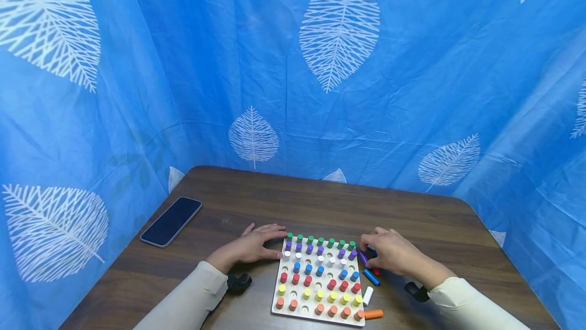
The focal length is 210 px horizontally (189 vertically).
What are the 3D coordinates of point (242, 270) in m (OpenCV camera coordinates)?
(-0.112, 0.269, 0.493)

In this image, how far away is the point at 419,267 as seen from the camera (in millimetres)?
405

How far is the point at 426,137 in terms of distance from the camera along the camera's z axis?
624mm

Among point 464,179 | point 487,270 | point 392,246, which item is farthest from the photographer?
point 464,179

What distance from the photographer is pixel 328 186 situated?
781 mm

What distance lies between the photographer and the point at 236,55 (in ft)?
1.667

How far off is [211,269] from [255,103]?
0.455 m

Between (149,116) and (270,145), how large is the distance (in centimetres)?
33.6

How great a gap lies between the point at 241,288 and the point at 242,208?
0.261 meters

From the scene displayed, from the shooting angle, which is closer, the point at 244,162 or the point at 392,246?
the point at 392,246

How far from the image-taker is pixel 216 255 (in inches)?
17.27

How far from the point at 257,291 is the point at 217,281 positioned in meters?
0.108

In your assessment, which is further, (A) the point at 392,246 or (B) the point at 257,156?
(B) the point at 257,156

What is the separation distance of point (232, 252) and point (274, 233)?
127 millimetres

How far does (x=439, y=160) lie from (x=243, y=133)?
61.7 centimetres

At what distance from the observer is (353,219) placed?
65.2cm

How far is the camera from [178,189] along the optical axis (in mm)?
697

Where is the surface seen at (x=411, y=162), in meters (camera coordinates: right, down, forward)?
(0.388, -0.010, 0.692)

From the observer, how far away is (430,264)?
407 millimetres

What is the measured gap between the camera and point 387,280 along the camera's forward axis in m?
0.504

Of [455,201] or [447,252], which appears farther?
[455,201]

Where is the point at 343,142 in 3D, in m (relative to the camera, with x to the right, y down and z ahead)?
(0.164, -0.078, 0.664)

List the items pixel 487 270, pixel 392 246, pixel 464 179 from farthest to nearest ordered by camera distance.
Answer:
pixel 464 179
pixel 487 270
pixel 392 246
